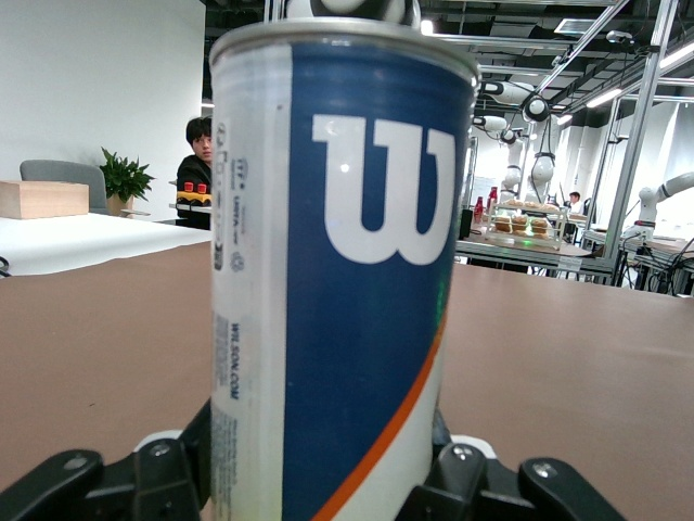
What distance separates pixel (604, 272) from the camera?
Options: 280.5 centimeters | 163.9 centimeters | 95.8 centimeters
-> 163.9 centimeters
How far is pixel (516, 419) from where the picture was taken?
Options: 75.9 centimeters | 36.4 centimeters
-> 36.4 centimeters
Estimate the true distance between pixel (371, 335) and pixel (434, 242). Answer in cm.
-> 2.4 centimeters
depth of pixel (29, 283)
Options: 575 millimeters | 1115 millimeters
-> 575 millimeters
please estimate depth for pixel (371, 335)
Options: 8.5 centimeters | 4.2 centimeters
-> 8.5 centimeters
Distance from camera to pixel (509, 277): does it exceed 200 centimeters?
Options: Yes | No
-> No
